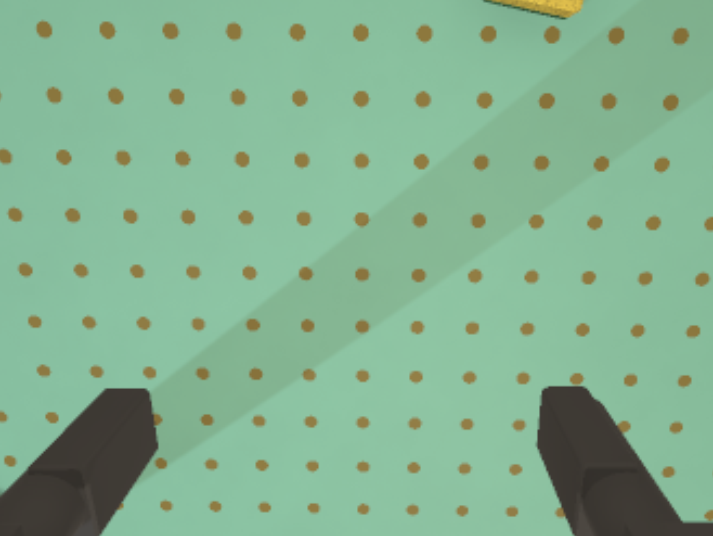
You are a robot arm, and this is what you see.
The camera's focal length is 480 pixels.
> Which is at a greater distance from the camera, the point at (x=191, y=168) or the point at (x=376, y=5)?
the point at (x=191, y=168)
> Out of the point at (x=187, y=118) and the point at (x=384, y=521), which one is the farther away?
the point at (x=384, y=521)
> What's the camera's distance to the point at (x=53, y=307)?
378 millimetres
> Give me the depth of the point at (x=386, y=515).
414 millimetres
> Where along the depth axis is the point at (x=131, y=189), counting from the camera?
343 millimetres
